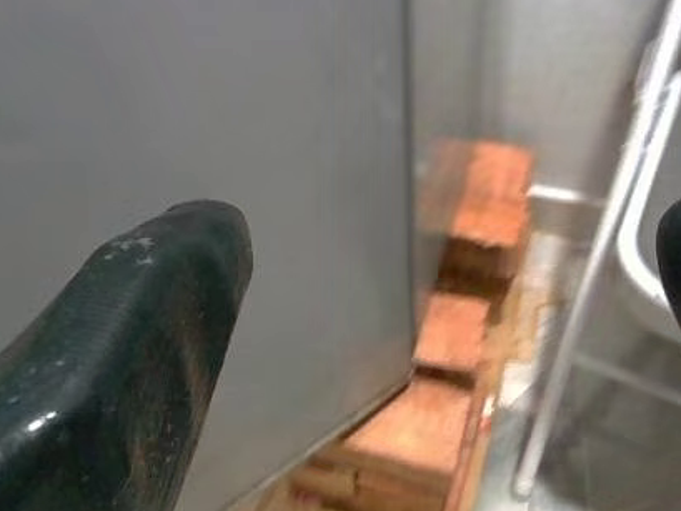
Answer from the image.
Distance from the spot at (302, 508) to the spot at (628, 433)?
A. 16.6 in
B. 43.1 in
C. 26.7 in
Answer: A
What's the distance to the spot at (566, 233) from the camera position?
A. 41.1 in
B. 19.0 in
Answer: A
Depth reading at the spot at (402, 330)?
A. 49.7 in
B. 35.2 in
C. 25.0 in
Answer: C
